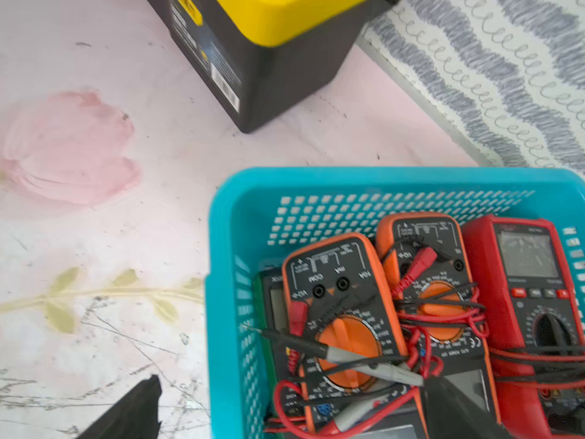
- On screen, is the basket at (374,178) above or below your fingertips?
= above
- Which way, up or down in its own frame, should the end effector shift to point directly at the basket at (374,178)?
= up
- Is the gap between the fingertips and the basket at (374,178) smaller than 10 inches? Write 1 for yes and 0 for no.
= 1
